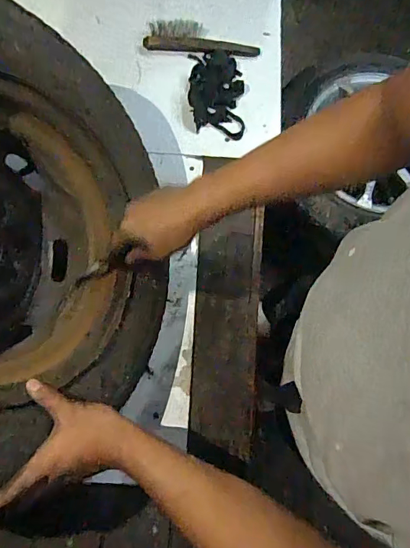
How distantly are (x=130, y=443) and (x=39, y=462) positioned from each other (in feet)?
0.273

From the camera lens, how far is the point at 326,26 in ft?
5.323

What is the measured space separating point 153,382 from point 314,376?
32.1 cm

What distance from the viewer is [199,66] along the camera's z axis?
30.94 inches

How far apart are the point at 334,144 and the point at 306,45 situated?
1458 millimetres

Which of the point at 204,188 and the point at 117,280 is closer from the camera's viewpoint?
the point at 204,188

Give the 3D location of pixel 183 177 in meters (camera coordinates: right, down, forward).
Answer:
(-0.037, -0.167, 0.759)

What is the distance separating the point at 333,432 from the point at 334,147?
0.833 ft

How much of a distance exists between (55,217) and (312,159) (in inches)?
13.37

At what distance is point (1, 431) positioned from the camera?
16.31 inches

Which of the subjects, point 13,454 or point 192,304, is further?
point 192,304

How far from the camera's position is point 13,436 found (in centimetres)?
42.2

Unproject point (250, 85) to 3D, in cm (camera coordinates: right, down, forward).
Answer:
(8.2, -33.7, 78.7)

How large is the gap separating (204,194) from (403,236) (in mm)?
215

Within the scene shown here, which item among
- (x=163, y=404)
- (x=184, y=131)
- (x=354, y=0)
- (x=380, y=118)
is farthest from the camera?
(x=354, y=0)

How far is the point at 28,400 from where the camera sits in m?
0.440

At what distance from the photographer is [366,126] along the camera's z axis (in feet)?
1.301

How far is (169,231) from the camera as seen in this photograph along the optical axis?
46.1 cm

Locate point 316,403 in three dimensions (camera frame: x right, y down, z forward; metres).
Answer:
(0.103, 0.119, 0.405)

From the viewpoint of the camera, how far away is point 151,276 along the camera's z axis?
2.010 feet

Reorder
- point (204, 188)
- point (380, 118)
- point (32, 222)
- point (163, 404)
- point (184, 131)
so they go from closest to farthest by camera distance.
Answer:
point (380, 118)
point (204, 188)
point (32, 222)
point (163, 404)
point (184, 131)

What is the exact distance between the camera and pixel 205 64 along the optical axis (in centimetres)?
79.1

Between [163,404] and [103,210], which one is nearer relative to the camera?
[103,210]
